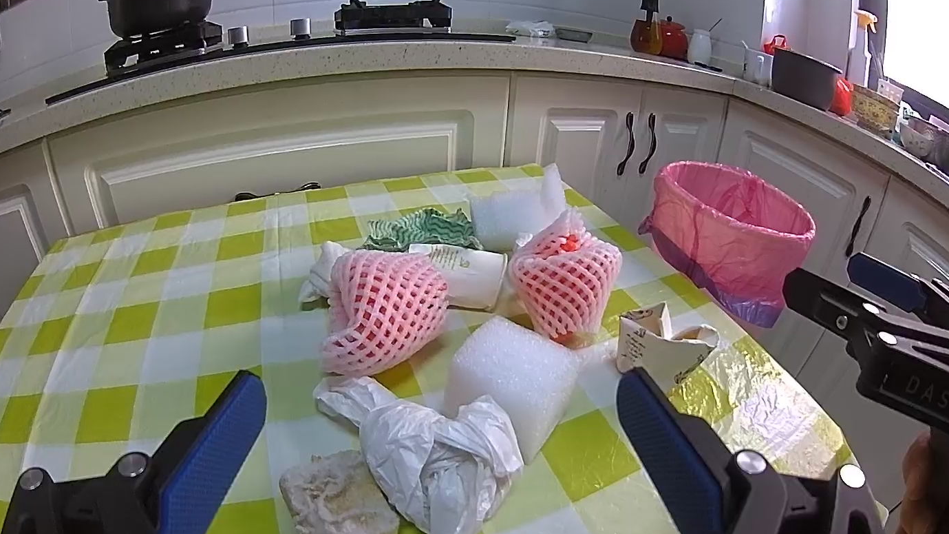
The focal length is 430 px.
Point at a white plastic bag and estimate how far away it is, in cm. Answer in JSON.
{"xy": [445, 472], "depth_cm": 18.9}
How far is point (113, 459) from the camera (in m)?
0.207
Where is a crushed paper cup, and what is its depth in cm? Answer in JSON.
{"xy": [648, 344], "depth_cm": 26.7}
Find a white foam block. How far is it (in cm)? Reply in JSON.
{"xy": [526, 373], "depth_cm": 23.0}
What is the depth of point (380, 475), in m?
0.192
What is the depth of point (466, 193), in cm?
58.2
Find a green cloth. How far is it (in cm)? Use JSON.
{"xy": [403, 229], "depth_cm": 41.2}
